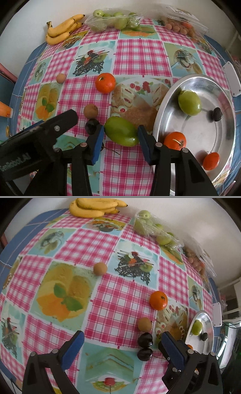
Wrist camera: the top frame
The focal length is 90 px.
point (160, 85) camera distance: 0.165 m
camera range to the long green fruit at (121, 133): 0.116 m
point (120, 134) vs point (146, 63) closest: point (120, 134)
